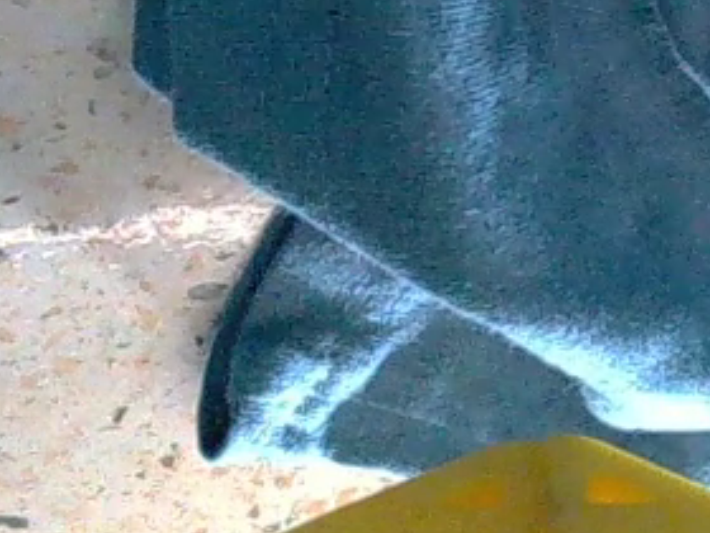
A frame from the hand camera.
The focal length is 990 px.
The point at (x=708, y=498) sits 8 cm from the camera.
Of the point at (x=637, y=295) and the point at (x=341, y=513), the one with the larger depth is the point at (x=637, y=295).
The camera depth at the point at (x=221, y=92) is 10 cm.
The distance from the camera to the point at (x=79, y=488) comes out to 14 cm.
